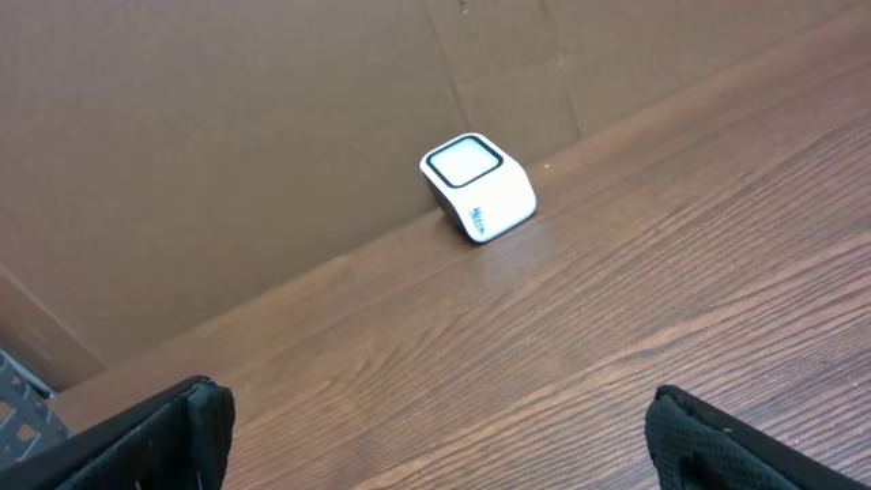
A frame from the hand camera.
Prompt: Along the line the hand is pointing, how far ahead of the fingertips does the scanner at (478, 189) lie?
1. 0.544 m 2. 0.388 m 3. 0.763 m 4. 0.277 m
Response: 2.

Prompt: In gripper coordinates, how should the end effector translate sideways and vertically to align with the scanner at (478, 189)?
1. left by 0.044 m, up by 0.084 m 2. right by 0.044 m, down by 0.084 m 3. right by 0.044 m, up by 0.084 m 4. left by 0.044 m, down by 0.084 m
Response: 2.

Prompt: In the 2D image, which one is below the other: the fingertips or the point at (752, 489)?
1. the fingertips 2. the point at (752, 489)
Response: 2.

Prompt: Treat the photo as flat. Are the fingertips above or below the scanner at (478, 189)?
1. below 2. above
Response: 1.

